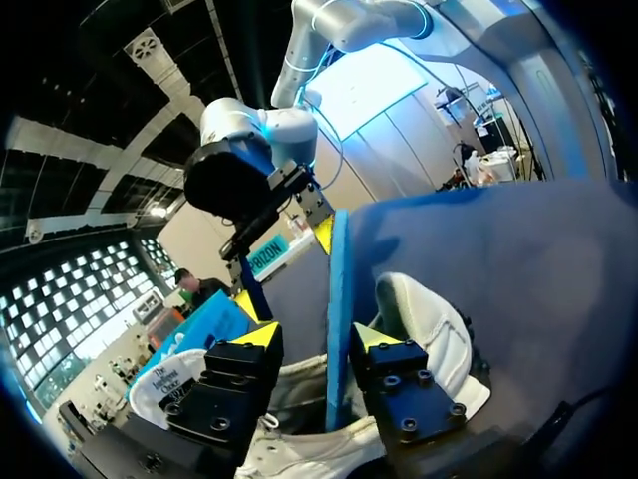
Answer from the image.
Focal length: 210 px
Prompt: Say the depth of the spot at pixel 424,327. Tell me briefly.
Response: Maybe 0.09 m.

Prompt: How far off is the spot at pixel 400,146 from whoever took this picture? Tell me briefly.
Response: Roughly 2.12 m from the viewpoint.

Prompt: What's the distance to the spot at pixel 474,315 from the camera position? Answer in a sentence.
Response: It's 0.16 m away.

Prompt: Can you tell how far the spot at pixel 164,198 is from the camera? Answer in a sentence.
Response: Its depth is about 5.54 m.

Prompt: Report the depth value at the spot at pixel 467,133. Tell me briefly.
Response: Estimated at 1.87 m.

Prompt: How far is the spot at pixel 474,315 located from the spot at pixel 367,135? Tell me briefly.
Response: roughly 2.32 m

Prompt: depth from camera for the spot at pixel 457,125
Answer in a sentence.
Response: I'd estimate 1.95 m.

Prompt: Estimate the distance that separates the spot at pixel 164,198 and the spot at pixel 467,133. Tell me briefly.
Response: approx 7.83 m

